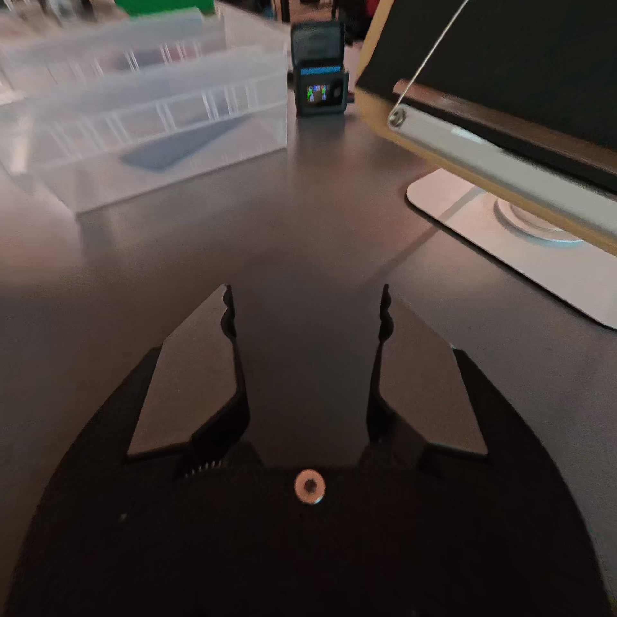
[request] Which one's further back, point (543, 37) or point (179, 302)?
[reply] Point (179, 302)
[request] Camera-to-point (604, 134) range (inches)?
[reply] About 5.0 inches
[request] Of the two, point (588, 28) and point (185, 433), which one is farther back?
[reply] Point (588, 28)
